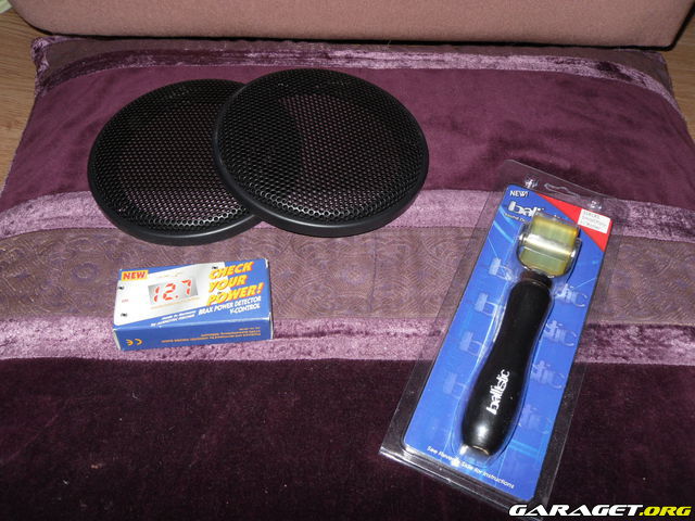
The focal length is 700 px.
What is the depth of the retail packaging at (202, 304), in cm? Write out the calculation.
Opposite edges: (113, 311), (271, 298)
True size parallel to the image plane ~ 10.3 cm
Size in pixels = sqrt((271 - 113)**2 + (311 - 298)**2) = 159 px
Distance = focal length * true size / size in pixels = 700 * 10.3 / 159 = 45.3 cm
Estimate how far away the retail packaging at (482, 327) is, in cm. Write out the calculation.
Opposite edges: (585, 188), (457, 487)
True size parallel to the image plane ~ 21.6 cm
Size in pixels = sqrt((585 - 457)**2 + (487 - 188)**2) = 325 px
Distance = focal length * true size / size in pixels = 700 * 21.6 / 325 = 46.5 cm
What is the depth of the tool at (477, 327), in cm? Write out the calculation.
Opposite edges: (588, 189), (459, 488)
True size parallel to the image plane ~ 21.7 cm
Size in pixels = sqrt((588 - 459)**2 + (488 - 189)**2) = 326 px
Distance = focal length * true size / size in pixels = 700 * 21.7 / 326 = 46.6 cm
